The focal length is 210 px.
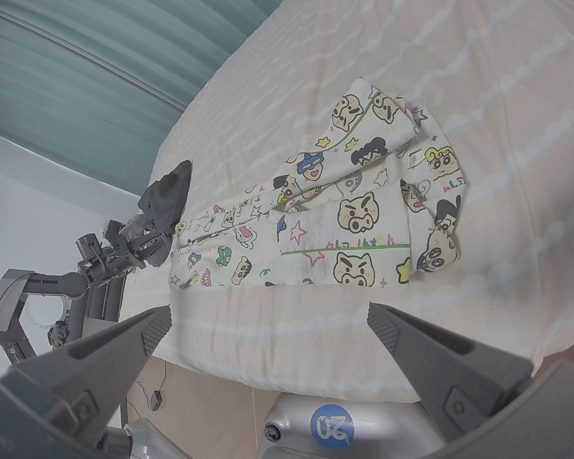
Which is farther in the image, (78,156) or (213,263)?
(78,156)

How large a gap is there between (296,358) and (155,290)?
0.579 m

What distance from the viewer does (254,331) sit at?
30.2cm

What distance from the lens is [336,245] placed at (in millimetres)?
234

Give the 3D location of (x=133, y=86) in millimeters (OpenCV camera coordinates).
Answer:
(-1245, -1144, 1196)

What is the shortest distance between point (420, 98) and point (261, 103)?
1.324 ft

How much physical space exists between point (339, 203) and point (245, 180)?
256 millimetres

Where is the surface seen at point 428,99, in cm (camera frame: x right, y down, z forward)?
(18.0, -15.2, 20.5)

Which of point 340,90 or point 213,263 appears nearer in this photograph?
point 340,90

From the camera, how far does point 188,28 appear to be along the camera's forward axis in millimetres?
936

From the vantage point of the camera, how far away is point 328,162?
0.866 feet

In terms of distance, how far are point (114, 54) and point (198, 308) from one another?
1876mm

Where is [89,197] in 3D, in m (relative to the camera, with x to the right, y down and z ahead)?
(-2.402, -0.324, 1.894)

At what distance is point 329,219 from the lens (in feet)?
0.777

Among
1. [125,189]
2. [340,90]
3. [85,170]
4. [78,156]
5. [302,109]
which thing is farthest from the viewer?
[125,189]

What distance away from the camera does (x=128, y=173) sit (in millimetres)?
2059

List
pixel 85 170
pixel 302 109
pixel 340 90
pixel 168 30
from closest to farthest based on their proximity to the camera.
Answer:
pixel 340 90 < pixel 302 109 < pixel 168 30 < pixel 85 170

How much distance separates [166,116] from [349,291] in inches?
80.92

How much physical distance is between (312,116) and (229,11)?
4.595 feet

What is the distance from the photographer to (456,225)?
0.170 meters

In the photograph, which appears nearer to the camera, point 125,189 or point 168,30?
point 168,30

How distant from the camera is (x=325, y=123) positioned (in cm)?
30.6

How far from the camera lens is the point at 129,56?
0.974 meters
